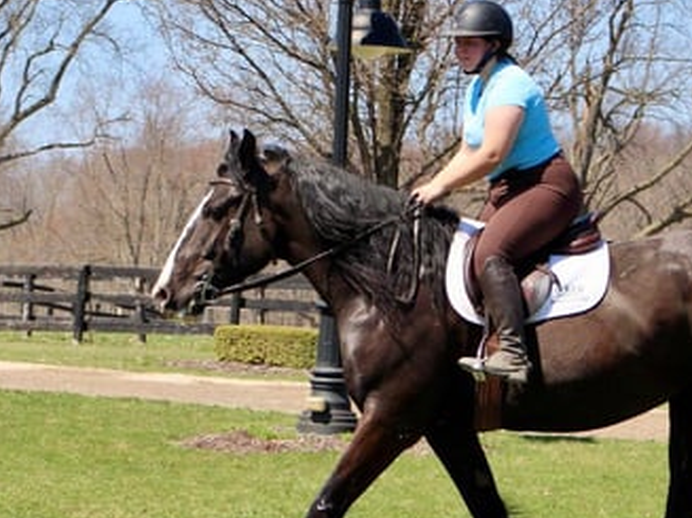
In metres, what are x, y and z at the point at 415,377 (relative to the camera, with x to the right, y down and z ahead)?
(0.33, 0.56, 7.53)

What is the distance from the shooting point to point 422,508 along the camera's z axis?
11.9 metres

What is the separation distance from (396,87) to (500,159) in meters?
22.5

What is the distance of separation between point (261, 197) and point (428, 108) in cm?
2352

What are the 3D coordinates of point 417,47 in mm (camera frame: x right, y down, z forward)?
(1280, -3745, 28333)

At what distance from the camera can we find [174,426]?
17.1m

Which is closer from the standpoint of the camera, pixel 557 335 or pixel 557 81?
pixel 557 335

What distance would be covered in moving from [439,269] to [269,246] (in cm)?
86

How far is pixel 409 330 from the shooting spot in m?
7.60

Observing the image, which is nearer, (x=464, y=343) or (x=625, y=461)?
(x=464, y=343)

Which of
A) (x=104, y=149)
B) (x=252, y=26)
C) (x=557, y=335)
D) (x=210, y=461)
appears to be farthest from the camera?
(x=104, y=149)

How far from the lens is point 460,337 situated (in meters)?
7.63

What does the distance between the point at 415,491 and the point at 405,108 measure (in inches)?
723

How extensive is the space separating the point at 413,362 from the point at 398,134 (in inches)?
894

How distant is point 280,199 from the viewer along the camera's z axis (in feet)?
26.0

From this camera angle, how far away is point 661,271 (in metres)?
7.59

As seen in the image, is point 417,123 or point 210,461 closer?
point 210,461

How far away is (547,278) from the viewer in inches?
295

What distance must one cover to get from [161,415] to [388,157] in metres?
12.8

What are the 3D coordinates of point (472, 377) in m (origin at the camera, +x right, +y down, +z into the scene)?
(0.61, 0.57, 7.63)

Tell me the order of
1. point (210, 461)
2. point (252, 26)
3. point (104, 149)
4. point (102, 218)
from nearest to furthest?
point (210, 461) → point (252, 26) → point (104, 149) → point (102, 218)

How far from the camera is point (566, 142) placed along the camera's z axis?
126 feet

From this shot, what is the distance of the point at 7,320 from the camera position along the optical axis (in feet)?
118
